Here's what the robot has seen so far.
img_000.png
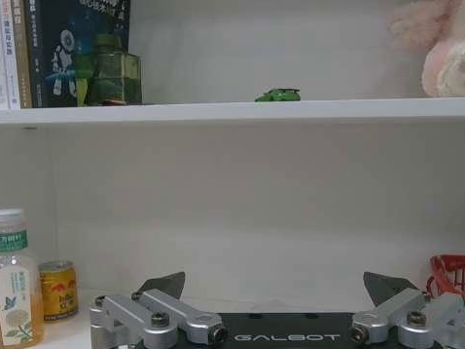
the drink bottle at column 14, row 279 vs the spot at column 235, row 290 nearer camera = the drink bottle at column 14, row 279
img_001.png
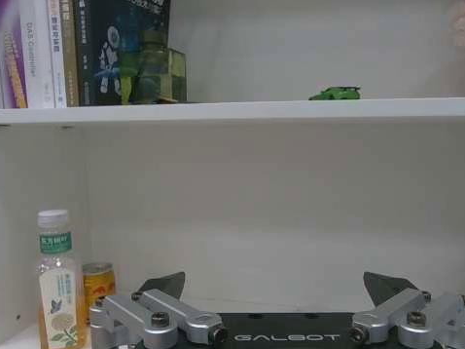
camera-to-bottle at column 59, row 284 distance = 54 centimetres
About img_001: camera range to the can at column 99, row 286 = 62 centimetres
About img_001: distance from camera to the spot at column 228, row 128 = 68 centimetres
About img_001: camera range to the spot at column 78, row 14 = 53 centimetres
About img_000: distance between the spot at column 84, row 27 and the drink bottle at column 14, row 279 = 39 centimetres
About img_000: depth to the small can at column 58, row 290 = 64 centimetres
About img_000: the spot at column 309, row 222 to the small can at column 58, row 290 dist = 44 centimetres
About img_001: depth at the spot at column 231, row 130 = 68 centimetres
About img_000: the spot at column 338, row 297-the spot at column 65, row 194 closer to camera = the spot at column 338, row 297
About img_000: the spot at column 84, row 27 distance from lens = 62 centimetres
